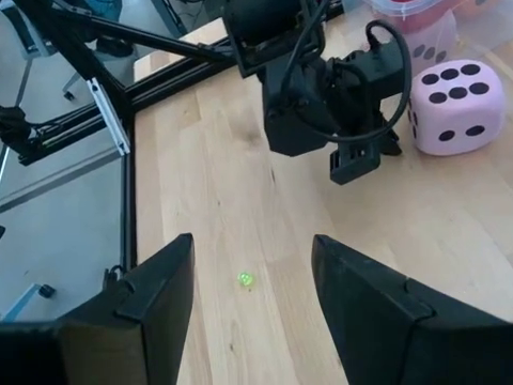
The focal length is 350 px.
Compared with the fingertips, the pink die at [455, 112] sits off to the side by 23 cm right.
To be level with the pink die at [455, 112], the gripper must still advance 27 cm.
